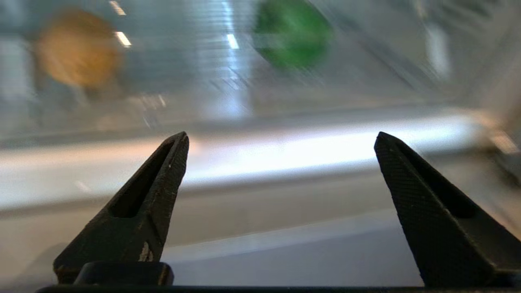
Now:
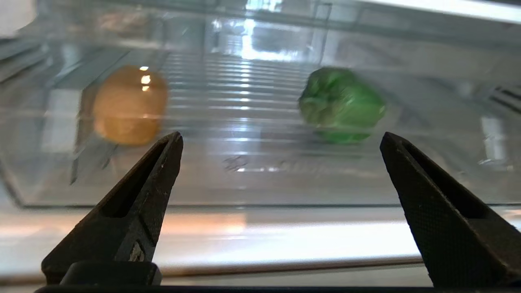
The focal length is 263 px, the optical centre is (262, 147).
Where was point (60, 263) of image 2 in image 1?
on the gripper
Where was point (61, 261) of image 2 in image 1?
on the gripper
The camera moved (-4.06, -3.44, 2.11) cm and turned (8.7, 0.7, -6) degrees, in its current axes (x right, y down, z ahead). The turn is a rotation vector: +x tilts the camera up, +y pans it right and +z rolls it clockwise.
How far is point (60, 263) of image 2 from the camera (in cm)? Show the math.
Same point in image 1: it moves with the camera, so can't triangulate
Depth by eye: about 6.0 cm
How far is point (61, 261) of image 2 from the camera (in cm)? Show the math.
Same point in image 1: it moves with the camera, so can't triangulate
Depth by eye: about 6.0 cm
